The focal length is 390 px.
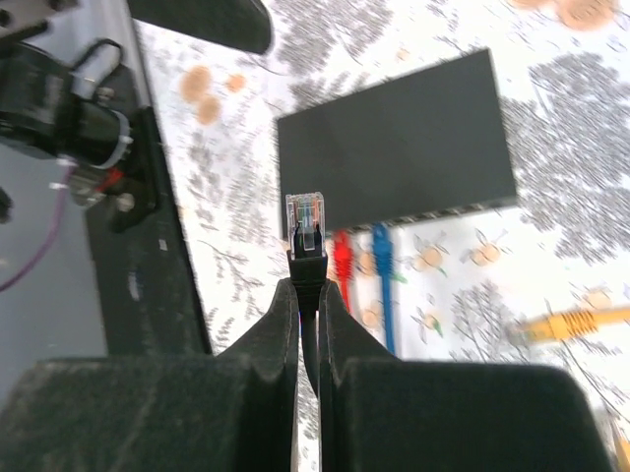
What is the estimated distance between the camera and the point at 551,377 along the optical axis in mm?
33

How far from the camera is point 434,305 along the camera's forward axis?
0.831 ft

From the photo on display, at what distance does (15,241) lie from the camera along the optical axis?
50.6 centimetres

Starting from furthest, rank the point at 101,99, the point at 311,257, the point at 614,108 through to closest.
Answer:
1. the point at 101,99
2. the point at 614,108
3. the point at 311,257

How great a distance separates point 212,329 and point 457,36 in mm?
300

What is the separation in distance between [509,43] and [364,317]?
0.211 metres

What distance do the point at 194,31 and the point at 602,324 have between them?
248mm

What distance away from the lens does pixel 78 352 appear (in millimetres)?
411

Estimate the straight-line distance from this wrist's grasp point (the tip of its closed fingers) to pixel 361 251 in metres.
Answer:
0.138

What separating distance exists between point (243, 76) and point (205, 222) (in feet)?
0.472

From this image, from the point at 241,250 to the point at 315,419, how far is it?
0.481ft

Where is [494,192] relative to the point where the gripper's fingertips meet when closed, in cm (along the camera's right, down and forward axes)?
(10.6, -4.7, 7.5)

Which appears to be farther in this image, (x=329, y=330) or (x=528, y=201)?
(x=528, y=201)

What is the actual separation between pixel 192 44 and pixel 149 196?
0.168m

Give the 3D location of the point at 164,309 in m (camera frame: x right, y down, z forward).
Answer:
(-0.142, 0.065, 0.363)

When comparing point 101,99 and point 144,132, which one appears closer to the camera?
point 144,132

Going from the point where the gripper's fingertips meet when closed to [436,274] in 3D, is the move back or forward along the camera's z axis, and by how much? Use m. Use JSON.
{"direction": "forward", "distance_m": 0.107}

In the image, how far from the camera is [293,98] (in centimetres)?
33.4

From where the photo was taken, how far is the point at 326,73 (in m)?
0.323

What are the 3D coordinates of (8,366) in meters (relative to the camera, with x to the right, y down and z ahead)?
(-0.373, 0.153, 0.465)

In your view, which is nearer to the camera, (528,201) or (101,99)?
(528,201)

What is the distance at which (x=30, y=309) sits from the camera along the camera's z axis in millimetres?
465

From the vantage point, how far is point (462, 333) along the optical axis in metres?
0.243

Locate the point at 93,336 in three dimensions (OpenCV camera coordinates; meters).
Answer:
(-0.235, 0.102, 0.405)

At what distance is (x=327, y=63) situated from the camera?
324 millimetres

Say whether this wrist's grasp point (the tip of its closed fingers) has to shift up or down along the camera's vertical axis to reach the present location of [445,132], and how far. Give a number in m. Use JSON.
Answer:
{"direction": "up", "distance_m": 0.087}

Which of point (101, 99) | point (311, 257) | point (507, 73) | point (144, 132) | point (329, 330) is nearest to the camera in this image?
point (329, 330)
